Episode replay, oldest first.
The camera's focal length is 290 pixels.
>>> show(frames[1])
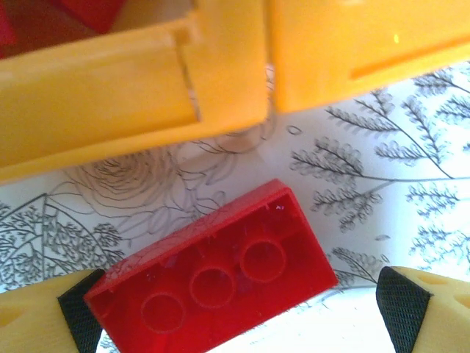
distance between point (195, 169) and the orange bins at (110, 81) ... 4.8cm
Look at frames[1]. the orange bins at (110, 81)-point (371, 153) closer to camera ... the orange bins at (110, 81)
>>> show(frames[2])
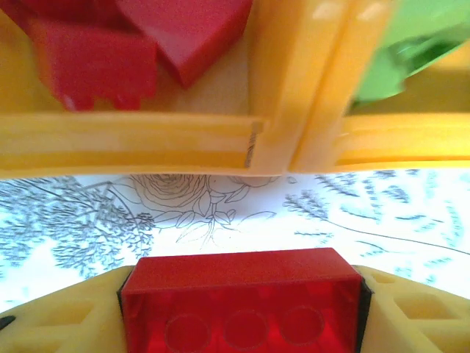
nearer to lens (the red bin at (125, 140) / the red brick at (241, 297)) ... the red brick
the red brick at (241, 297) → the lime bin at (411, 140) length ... 8.4cm
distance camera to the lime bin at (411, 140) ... 10.4cm
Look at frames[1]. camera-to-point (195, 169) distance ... 9.7cm
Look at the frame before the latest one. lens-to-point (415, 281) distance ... 7.7cm
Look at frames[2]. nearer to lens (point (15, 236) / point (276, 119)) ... point (276, 119)
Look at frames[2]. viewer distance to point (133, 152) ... 9.8cm
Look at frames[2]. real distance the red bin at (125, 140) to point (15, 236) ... 8.5cm
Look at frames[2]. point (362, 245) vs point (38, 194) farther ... point (362, 245)
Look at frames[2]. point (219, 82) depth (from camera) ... 13.3cm
